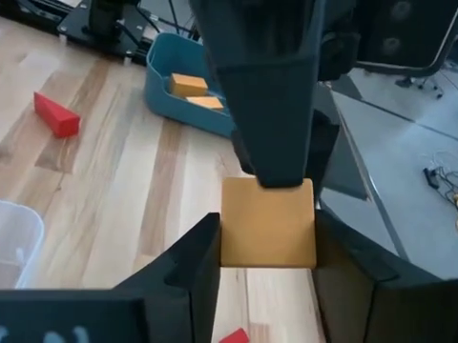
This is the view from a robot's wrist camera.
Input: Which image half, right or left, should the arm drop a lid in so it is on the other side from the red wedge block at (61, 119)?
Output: right
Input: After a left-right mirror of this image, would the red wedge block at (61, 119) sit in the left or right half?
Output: right
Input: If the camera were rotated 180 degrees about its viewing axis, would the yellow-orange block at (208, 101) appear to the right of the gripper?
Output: yes
